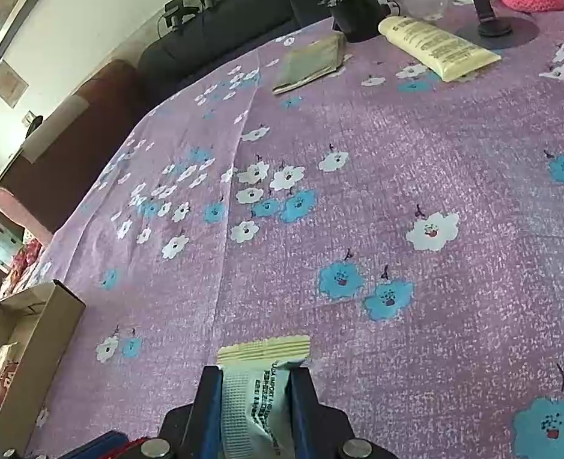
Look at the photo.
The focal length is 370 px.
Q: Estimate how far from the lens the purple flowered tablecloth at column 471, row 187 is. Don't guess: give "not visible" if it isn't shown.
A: 0.164 m
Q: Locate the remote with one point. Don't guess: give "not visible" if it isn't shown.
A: not visible
